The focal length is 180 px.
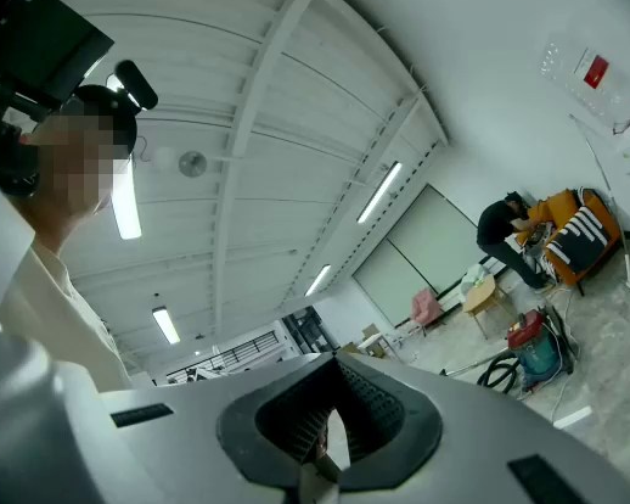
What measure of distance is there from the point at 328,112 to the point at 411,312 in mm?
4415

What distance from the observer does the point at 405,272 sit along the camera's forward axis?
4.526m

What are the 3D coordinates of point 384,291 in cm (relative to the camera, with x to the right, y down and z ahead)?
(202.7, 114.2, 503.1)

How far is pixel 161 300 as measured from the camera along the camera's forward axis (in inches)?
87.03

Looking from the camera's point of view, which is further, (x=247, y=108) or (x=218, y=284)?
(x=218, y=284)

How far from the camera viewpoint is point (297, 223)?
2.917 meters

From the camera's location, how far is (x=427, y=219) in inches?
155.55

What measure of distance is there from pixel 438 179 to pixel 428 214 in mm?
858

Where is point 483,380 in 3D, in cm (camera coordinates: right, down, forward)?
(142.9, 108.7, 98.4)

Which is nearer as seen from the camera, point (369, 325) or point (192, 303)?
point (192, 303)

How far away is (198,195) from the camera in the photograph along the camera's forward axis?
166.8 centimetres

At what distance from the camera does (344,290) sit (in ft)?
19.647

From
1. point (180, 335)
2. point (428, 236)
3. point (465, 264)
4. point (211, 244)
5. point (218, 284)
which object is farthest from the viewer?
point (428, 236)

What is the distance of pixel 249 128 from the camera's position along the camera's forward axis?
1.323 metres

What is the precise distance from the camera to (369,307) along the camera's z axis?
5346mm

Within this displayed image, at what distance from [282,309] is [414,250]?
12.742 feet

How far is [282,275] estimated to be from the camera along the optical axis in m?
3.875

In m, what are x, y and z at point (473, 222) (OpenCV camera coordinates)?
(3.283, -0.686, 3.056)

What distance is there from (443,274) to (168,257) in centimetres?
519.3

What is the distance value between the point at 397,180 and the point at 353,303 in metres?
3.932

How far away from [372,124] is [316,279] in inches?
126.69

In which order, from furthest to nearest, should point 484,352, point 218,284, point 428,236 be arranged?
point 428,236
point 218,284
point 484,352

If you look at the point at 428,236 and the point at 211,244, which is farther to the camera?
the point at 428,236
